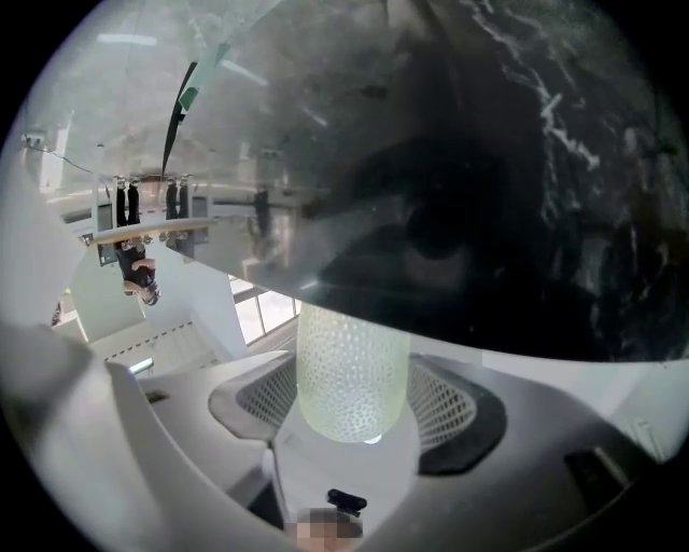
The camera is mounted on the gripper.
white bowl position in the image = not in frame
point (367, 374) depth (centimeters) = 7.8
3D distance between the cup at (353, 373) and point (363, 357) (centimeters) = 1.1
